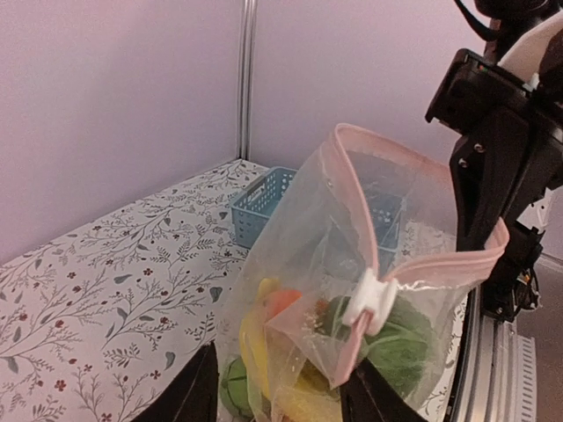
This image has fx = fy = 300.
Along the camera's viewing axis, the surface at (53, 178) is 47 centimeters out.
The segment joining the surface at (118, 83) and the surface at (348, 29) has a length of 55 centimeters.
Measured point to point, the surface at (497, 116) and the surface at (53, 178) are 66 centimeters apart.
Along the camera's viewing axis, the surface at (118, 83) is 53 centimeters out.
